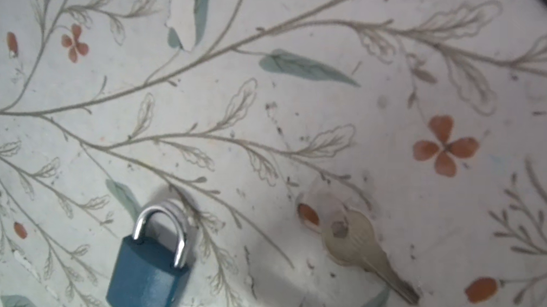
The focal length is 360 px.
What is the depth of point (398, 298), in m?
0.102
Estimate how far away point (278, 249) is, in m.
0.113
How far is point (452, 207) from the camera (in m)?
0.094
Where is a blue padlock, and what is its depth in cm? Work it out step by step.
Location: (149, 274)
Edge pixels: (119, 253), (186, 279)
Span in pixels = sqrt((186 - 119)^2 + (279 - 253)^2) = 72 px
Real span: about 2.5 cm
Depth = focal length * real span / span in pixels = 360 * 2.5 / 72 = 12.5 cm
